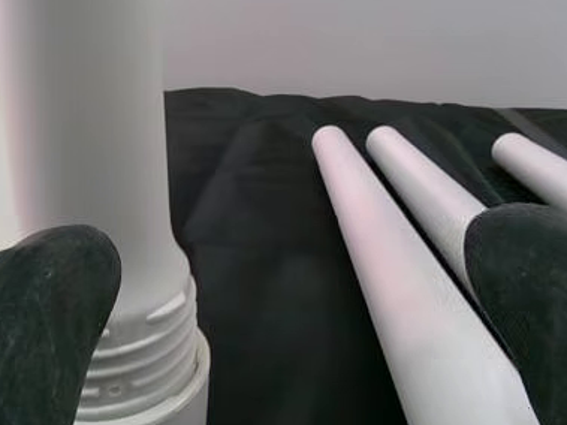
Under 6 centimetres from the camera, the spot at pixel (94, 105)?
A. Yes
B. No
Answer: B. No
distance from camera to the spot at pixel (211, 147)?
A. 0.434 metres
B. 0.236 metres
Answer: A. 0.434 metres
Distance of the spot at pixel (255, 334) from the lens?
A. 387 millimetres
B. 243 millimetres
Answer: B. 243 millimetres
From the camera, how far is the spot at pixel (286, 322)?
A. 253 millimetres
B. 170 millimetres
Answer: A. 253 millimetres
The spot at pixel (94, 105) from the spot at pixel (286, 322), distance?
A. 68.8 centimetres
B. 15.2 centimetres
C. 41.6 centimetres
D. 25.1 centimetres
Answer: B. 15.2 centimetres
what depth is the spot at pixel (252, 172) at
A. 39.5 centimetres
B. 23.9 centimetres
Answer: A. 39.5 centimetres
